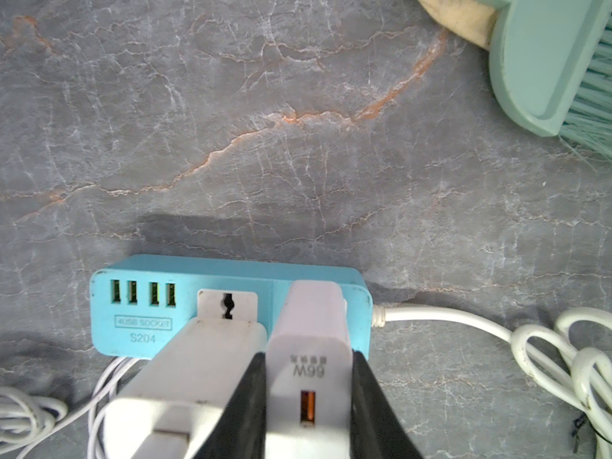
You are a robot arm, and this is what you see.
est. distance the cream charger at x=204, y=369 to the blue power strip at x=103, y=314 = 9cm
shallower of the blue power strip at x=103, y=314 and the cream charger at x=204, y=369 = the cream charger
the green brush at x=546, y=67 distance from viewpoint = 14cm
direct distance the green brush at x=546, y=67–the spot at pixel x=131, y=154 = 25cm
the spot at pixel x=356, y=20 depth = 15cm
